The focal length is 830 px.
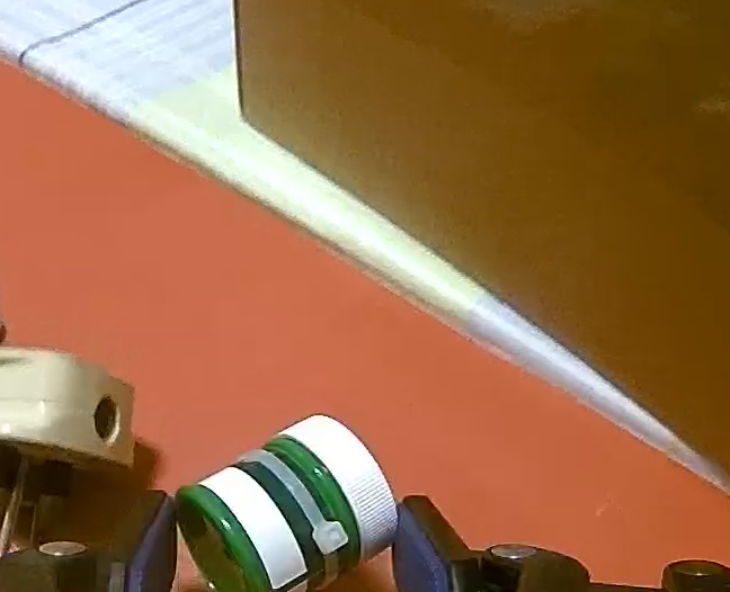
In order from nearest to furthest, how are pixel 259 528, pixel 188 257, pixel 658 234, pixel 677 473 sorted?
pixel 259 528 < pixel 658 234 < pixel 677 473 < pixel 188 257

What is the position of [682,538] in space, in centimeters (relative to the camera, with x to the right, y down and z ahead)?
(8.1, 6.1, 19.8)

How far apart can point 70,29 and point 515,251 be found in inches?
9.00

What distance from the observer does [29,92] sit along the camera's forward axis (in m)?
0.310

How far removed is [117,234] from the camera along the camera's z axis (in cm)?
25.7

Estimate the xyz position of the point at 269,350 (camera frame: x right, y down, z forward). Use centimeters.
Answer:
(-2.6, 1.5, 23.0)

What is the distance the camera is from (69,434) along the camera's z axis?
161mm

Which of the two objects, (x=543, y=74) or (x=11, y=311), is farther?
(x=11, y=311)

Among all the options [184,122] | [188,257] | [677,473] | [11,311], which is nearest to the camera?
[677,473]

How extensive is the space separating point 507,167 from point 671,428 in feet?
0.271

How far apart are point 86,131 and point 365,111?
114mm

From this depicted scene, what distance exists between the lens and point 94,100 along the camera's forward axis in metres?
0.304

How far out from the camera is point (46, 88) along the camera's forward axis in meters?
0.313

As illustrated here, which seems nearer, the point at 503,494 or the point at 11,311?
the point at 503,494

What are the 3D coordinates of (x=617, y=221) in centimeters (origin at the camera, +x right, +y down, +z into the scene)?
(6.1, -1.8, 19.5)

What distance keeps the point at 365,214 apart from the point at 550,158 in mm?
81

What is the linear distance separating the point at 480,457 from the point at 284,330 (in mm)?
66

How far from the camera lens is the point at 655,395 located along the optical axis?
21.5 cm

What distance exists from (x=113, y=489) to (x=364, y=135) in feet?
0.412

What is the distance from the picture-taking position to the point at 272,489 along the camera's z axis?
0.130 metres

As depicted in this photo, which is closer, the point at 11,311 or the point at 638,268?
the point at 638,268

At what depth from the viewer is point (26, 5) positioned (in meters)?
0.356

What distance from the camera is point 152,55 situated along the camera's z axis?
327 millimetres
